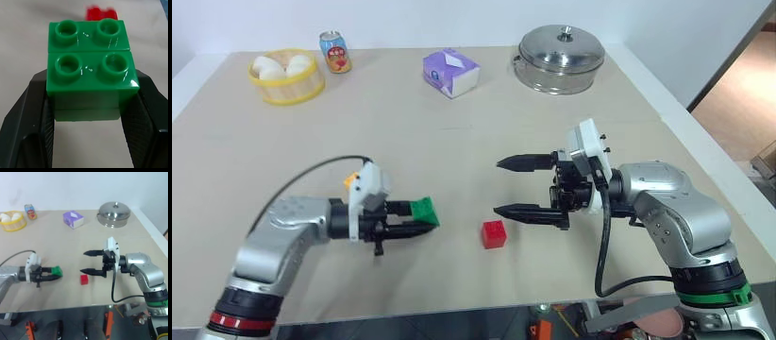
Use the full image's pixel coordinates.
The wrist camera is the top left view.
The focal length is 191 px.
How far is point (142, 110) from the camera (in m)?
0.066
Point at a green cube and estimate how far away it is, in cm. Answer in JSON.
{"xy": [89, 68], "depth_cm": 7.3}
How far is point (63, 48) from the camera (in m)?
0.078
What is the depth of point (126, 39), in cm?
8.0
